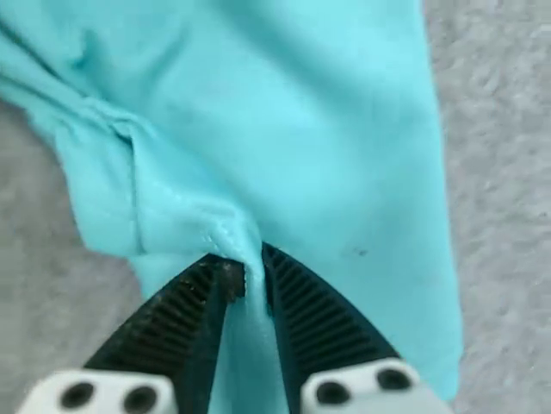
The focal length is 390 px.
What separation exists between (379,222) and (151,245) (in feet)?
0.28

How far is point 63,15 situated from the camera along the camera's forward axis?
0.371 ft

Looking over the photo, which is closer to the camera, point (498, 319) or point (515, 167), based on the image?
point (515, 167)

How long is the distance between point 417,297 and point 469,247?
0.03m

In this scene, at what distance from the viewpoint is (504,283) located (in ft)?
0.61

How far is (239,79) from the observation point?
0.13m

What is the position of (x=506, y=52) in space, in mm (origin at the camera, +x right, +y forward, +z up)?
(85, 141, 54)

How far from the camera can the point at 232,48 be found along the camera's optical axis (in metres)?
0.12

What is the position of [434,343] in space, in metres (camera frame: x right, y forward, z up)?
(0.072, 0.172, -0.062)

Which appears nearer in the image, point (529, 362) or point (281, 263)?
point (281, 263)

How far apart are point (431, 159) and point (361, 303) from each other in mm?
64

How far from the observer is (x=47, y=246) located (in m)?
0.14

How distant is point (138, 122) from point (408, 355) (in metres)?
0.14

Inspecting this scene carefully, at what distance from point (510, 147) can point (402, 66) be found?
0.06 m

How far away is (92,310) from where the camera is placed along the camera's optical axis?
152 mm

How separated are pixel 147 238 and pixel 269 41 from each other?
0.247ft

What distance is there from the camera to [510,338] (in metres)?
0.20

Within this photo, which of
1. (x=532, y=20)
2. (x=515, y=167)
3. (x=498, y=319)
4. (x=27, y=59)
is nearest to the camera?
(x=27, y=59)

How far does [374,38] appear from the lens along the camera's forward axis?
0.418 feet

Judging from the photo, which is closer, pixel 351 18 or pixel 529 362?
pixel 351 18

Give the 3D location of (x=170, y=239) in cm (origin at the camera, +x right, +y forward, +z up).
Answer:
(-3.4, 13.2, -1.3)

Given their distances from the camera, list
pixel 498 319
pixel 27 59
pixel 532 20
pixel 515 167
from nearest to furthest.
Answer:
pixel 27 59 → pixel 532 20 → pixel 515 167 → pixel 498 319

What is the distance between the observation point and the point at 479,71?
5.59 inches
